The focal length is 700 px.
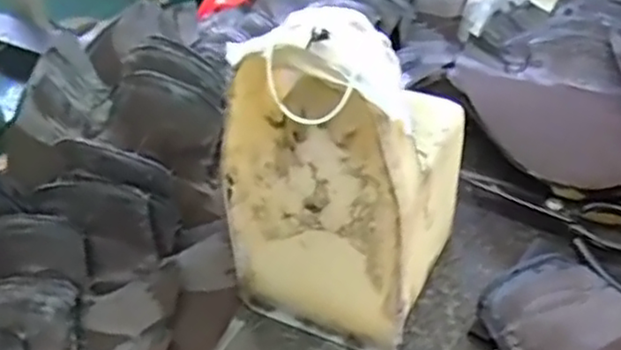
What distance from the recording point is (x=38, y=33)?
188.1 cm

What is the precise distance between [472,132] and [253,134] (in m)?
0.242

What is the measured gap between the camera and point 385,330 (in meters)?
0.425

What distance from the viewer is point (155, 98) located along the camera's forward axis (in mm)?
497

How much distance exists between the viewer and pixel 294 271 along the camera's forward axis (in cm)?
43.8

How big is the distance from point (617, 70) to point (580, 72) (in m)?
0.029

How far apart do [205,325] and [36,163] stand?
16.4cm

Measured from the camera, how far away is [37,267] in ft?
1.541

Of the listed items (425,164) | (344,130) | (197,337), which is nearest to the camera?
(344,130)

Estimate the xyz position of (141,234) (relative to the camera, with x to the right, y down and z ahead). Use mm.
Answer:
(-112, 40, 469)

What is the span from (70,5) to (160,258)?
85.94 inches

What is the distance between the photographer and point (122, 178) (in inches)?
18.26

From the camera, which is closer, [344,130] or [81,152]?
[344,130]

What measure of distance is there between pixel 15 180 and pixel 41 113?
0.053 metres

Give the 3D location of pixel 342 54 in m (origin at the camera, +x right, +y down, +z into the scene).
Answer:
(0.015, -0.056, 0.323)

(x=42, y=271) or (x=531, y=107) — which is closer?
(x=42, y=271)

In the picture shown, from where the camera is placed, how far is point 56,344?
1.461 ft

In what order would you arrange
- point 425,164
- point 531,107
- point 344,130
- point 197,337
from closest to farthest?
1. point 344,130
2. point 425,164
3. point 197,337
4. point 531,107

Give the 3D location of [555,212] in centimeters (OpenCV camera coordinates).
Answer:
(17.3, 2.6, 48.7)

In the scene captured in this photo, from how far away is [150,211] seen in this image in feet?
1.528

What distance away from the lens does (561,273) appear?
453 millimetres

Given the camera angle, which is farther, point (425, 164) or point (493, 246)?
point (493, 246)

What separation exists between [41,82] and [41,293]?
0.156 meters
